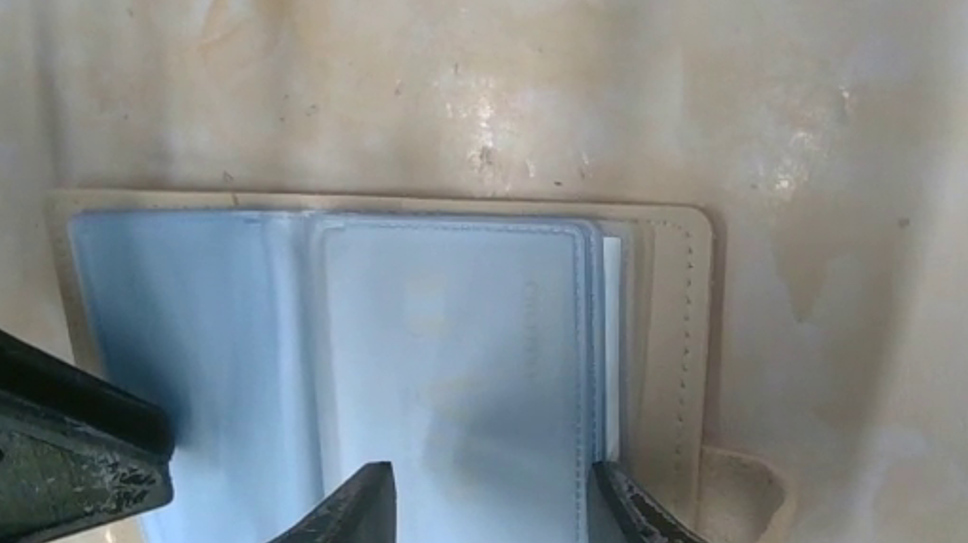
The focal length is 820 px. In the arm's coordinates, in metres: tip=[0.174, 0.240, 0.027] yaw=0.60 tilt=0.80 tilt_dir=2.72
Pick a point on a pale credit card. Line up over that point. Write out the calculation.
Pale credit card: pixel (467, 363)
Going straight down, the gripper lands at: (519, 462)
Gap right in the picture: about -0.010 m
Gap up in the picture: about 0.019 m
Picture right, in the arm's axes = (cos(yaw), sin(yaw)) = (cos(0.60), sin(0.60)) = (0.825, 0.565)
Picture up, in the arm's axes = (-sin(yaw), cos(yaw)) = (-0.565, 0.825)
Move = gap right * picture right + gap up * picture up = -0.010 * (0.825, 0.565) + 0.019 * (-0.565, 0.825) = (-0.019, 0.010) m
Target = tip + move = (0.174, 0.240) + (-0.019, 0.010) = (0.155, 0.250) m
Length of the move = sqrt((-0.019)^2 + 0.010^2) = 0.021 m
Lined up before moving (within 0.02 m)? 0.021 >= 0.02, so no
